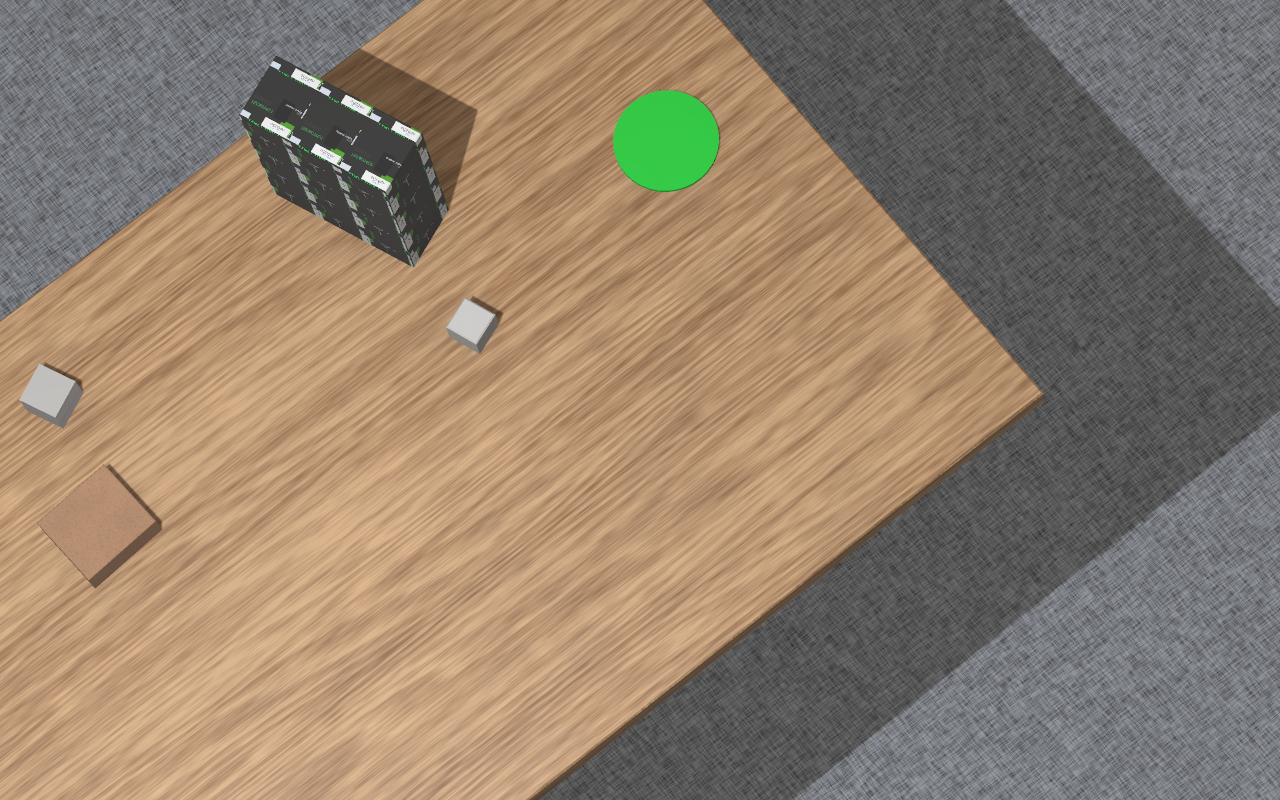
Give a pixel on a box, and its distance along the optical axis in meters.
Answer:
(345,161), 3.684 meters

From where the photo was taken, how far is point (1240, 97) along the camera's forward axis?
190.82 inches

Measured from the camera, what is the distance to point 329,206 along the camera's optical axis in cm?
383.5

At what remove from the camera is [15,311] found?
153.25 inches

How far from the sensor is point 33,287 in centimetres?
488.1

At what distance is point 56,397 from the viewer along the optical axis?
3.828 meters

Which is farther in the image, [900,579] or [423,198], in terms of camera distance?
[900,579]

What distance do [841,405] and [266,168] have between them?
555 millimetres

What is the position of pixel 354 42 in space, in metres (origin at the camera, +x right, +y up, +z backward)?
(-0.329, 0.412, -4.937)

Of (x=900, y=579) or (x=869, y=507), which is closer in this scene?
(x=869, y=507)

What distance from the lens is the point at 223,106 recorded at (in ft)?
16.161

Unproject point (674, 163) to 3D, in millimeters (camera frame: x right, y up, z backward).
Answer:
(31, 214, -3885)

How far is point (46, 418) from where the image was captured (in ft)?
12.637

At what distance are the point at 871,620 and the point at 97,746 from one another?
3.898ft

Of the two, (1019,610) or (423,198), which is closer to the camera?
(423,198)

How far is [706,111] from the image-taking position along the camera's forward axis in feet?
12.784

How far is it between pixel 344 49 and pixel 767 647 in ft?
2.818

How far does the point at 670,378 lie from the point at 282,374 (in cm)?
35.0
